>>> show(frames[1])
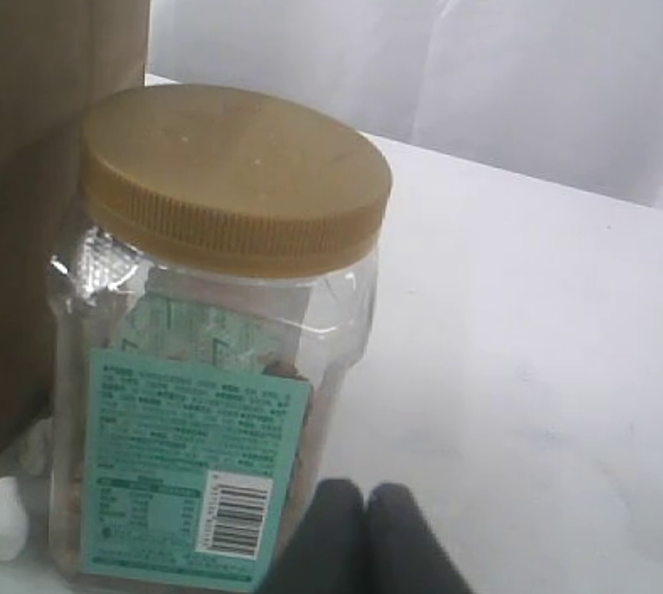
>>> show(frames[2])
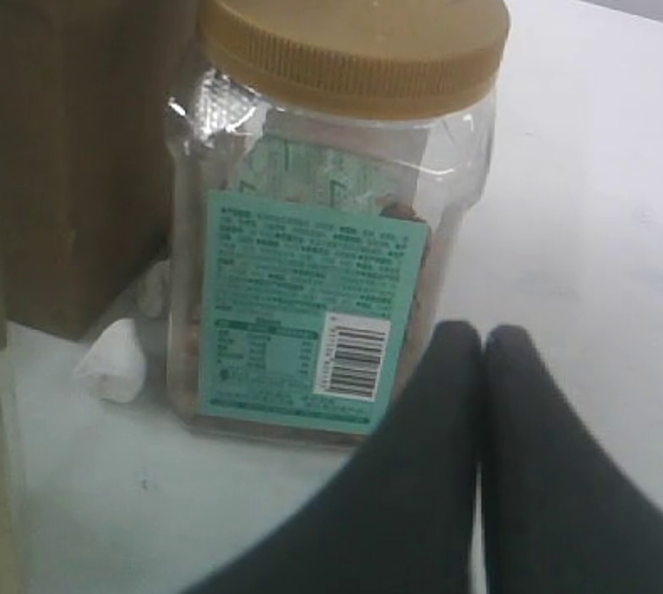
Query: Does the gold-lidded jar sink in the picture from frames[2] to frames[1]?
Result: yes
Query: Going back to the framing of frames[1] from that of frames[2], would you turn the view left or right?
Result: right
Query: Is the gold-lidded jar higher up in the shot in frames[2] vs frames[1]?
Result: yes
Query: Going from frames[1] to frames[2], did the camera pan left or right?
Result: left
